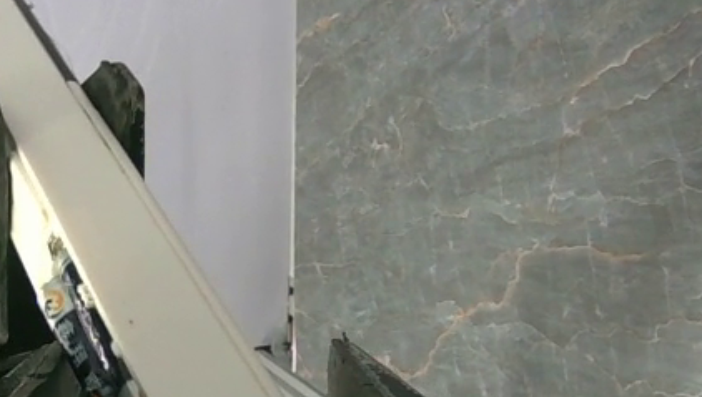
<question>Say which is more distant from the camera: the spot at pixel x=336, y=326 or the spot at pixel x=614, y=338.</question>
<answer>the spot at pixel x=336, y=326</answer>
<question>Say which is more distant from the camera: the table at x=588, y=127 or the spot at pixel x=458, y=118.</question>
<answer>the spot at pixel x=458, y=118</answer>
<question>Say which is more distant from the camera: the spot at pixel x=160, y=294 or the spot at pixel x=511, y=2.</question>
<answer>the spot at pixel x=511, y=2</answer>
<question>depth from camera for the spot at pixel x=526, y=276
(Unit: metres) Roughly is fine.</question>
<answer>0.44 meters</answer>
